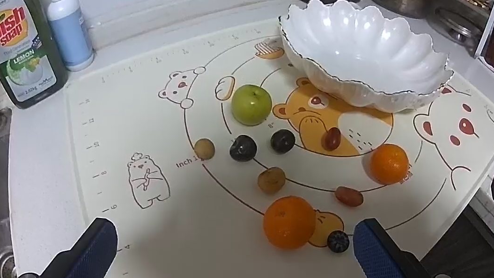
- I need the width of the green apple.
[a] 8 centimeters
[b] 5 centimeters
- b
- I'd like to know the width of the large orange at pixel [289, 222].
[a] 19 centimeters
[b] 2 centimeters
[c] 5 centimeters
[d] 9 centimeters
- c
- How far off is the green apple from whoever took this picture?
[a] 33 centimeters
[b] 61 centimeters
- a
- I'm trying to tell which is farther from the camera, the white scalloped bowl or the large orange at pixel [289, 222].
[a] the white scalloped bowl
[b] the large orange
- a
